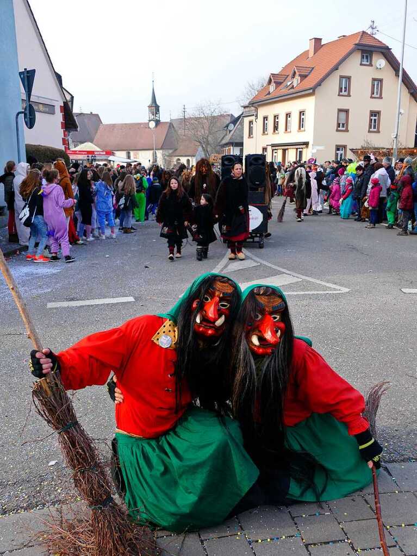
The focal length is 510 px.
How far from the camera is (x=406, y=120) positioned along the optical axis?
43344mm

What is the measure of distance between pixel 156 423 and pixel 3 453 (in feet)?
4.52

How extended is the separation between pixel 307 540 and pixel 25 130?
2183 centimetres

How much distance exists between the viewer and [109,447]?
3000mm

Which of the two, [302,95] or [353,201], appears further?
[302,95]

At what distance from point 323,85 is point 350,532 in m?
42.3

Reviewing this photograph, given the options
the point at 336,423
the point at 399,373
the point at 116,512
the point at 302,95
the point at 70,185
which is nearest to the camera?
the point at 116,512

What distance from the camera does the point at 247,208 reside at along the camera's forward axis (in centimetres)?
1002

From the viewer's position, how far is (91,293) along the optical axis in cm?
757

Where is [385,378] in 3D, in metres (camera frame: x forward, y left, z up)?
(4.55, -1.57, -0.89)

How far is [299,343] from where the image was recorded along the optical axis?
2.75 metres

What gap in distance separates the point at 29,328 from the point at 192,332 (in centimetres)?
78

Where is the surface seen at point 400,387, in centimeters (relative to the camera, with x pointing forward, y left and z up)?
(437, -164, -93)

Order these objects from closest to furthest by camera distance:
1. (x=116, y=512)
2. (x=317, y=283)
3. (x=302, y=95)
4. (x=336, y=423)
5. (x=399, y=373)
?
(x=116, y=512) < (x=336, y=423) < (x=399, y=373) < (x=317, y=283) < (x=302, y=95)

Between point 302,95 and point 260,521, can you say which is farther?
point 302,95

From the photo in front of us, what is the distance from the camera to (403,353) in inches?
202

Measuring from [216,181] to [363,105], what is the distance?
114 feet

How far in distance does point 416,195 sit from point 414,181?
14.7 inches

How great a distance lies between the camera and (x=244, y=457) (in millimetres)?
2604

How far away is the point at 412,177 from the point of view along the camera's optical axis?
42.1 ft

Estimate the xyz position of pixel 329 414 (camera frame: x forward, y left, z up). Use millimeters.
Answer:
(2885, -679, -768)

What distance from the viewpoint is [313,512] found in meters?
2.70
